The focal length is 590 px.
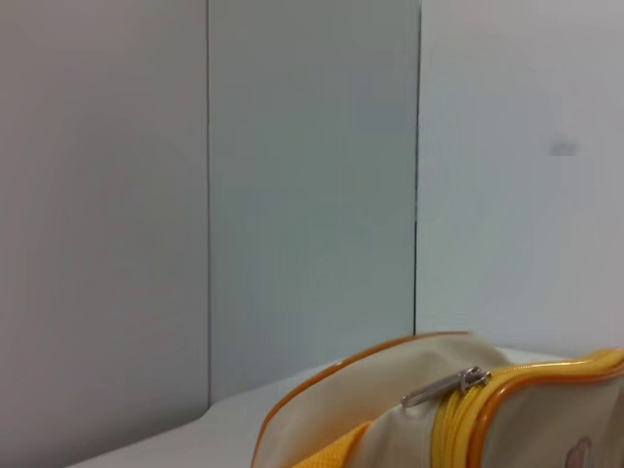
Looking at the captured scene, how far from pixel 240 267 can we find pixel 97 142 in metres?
0.198

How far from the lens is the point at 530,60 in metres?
0.768

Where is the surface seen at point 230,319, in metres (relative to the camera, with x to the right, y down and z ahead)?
(-0.078, 0.086, 0.615)

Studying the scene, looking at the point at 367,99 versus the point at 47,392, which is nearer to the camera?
the point at 47,392

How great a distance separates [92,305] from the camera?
0.498 m

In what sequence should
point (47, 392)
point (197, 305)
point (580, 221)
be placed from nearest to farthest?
point (47, 392), point (197, 305), point (580, 221)

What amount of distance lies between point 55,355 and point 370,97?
1.613 ft

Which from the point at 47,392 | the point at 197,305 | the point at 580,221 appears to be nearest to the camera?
the point at 47,392

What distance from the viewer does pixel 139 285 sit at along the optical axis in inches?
20.92

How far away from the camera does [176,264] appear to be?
559 mm

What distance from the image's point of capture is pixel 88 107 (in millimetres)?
481

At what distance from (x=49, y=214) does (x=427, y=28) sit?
58.1cm

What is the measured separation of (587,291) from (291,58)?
469 millimetres

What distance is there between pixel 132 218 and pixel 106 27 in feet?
0.519

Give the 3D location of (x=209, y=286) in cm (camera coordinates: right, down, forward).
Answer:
(-9.6, 4.9, 59.0)

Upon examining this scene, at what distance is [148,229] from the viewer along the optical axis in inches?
20.99

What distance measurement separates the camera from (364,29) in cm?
74.0

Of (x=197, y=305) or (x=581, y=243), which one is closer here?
(x=197, y=305)

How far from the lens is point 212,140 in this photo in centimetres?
58.0

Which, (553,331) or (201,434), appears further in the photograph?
(553,331)

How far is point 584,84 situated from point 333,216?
1.148ft

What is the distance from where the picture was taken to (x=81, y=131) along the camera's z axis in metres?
0.479

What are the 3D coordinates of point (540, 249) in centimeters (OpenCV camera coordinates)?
(30.9, 1.6, 78.7)
